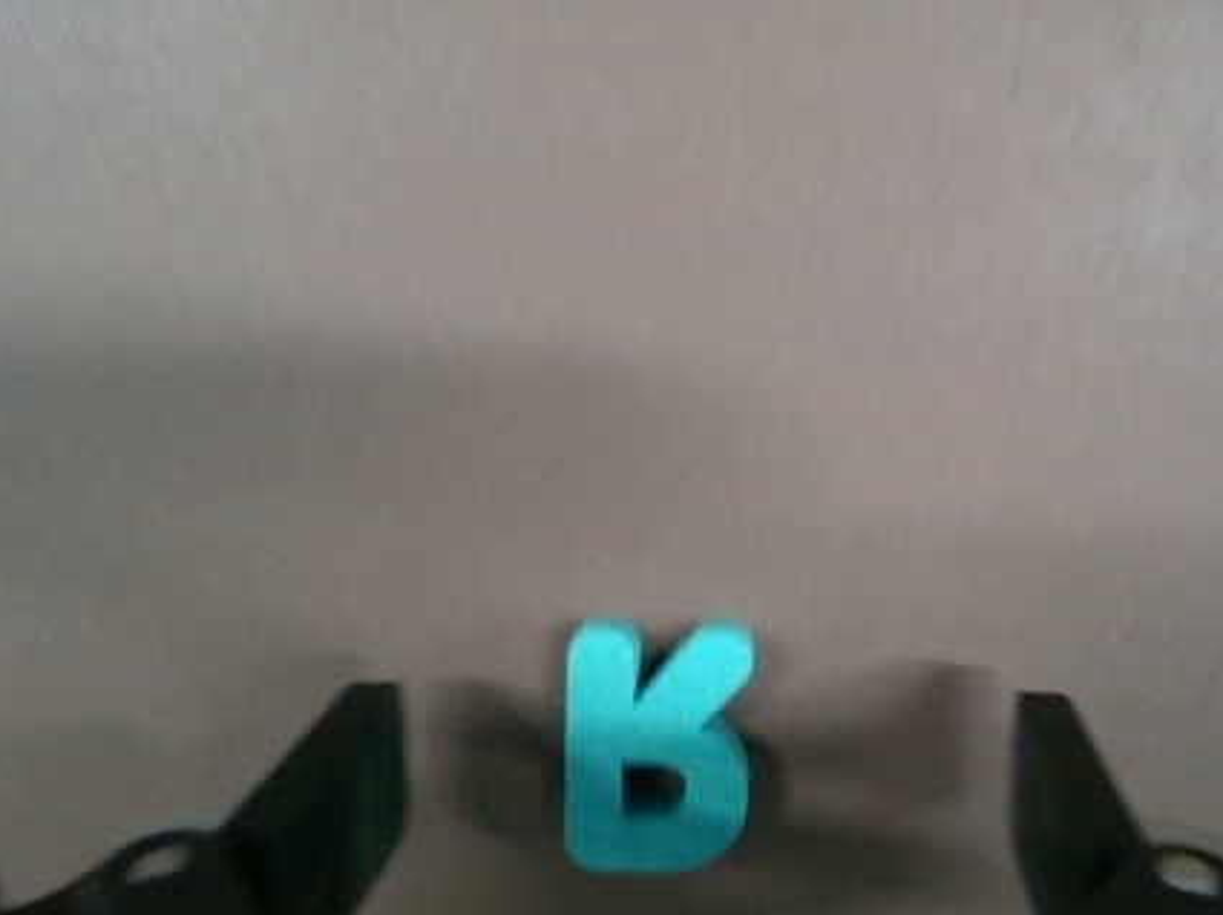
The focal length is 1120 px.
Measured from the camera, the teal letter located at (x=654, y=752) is 0.15 m away.
